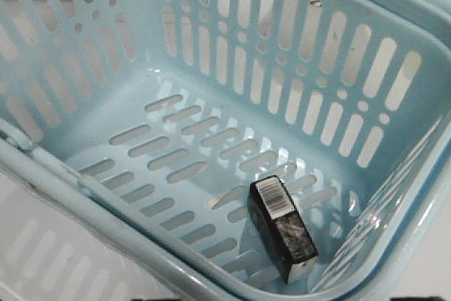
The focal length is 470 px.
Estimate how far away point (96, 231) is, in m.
0.21
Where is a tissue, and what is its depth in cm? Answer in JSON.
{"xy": [284, 230], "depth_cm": 34.1}
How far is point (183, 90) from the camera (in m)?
0.46
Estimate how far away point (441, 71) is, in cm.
29.2
